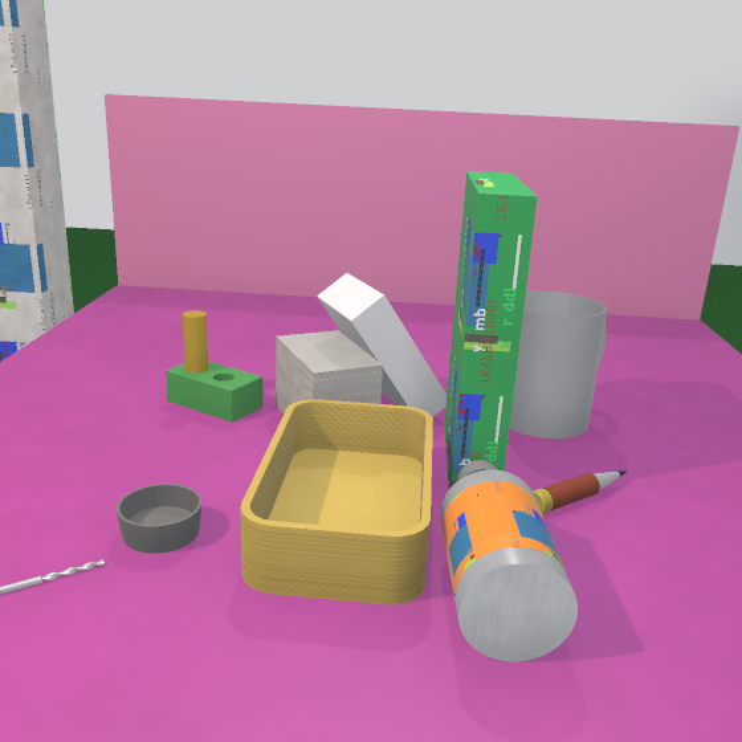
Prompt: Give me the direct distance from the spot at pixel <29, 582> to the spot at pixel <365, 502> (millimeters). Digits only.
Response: 221

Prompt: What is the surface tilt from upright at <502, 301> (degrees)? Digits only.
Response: 0

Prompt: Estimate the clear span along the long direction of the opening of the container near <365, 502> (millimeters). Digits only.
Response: 177

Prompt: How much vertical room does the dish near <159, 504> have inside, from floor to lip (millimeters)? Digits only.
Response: 16

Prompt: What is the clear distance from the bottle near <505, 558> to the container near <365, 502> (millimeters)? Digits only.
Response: 7

